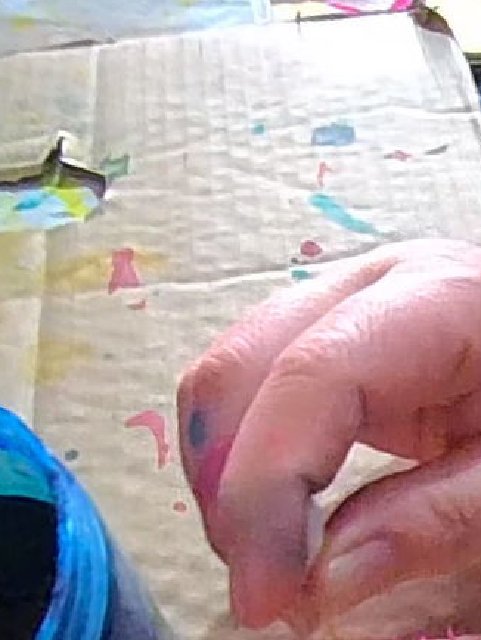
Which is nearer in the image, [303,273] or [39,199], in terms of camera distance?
[303,273]

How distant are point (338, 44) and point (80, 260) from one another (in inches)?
5.74

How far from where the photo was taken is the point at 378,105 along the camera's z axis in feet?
1.08

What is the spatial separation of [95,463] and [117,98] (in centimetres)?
16.8

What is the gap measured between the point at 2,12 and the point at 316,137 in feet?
0.58

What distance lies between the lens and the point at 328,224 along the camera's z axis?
292 millimetres

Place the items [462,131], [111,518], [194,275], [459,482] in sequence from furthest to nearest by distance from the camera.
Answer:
[462,131], [194,275], [111,518], [459,482]

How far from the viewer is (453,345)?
13.8cm

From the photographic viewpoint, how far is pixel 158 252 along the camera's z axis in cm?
29.6

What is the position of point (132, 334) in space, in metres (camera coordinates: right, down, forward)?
(-0.033, 0.005, 0.274)

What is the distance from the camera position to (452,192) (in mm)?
296

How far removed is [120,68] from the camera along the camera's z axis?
367mm

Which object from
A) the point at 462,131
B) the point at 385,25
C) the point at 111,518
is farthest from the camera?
the point at 385,25

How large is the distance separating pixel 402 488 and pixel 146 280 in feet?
0.53

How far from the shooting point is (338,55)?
354mm

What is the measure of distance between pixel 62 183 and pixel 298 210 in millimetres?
93

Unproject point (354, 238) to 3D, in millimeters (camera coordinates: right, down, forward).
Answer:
(39, -27, 288)

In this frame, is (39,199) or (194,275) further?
(39,199)

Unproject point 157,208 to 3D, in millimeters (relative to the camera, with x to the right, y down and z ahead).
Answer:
(-28, -38, 309)

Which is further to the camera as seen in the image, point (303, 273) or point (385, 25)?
point (385, 25)

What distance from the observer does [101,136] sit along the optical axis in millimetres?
341

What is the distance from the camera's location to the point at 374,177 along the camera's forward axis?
0.30 metres

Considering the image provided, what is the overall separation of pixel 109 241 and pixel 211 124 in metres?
0.07
